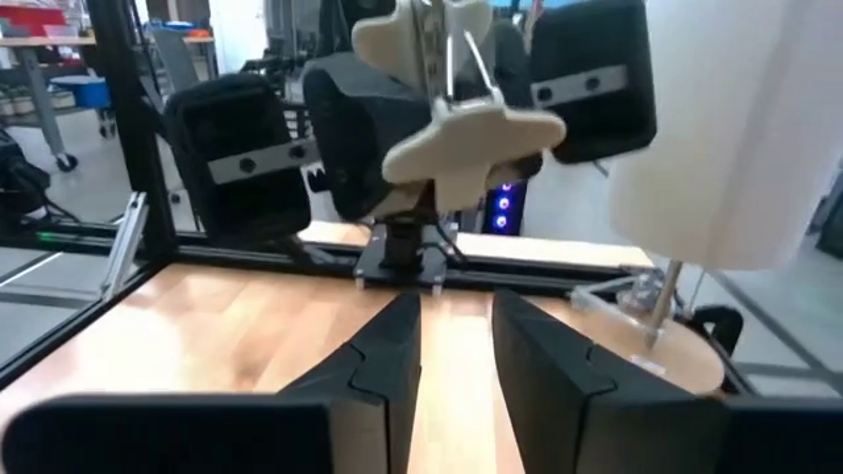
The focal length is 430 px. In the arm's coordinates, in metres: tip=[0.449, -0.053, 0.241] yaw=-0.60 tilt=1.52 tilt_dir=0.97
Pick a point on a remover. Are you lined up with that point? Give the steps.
Remover: pixel (461, 125)
Where the gripper would land, going straight down: below the picture
Error right in the picture ≈ -0.001 m
Error up in the picture ≈ 0.027 m
Picture right, in the arm's axes = (cos(yaw), sin(yaw)) = (cos(-0.60), sin(-0.60)) = (0.825, -0.565)
Picture up, in the arm's axes = (-sin(yaw), cos(yaw)) = (0.565, 0.825)
Move = error right × picture right + error up × picture up = -0.001 × (0.825, -0.565) + 0.027 × (0.565, 0.825) = (0.014, 0.023) m
Goal = tip + move = (0.449, -0.053) + (0.014, 0.023) = (0.463, -0.030) m
Length of the move = √(0.014² + 0.023²) = 0.027 m
Lined up (within 0.02 m)? 0.027 ≥ 0.02, so no
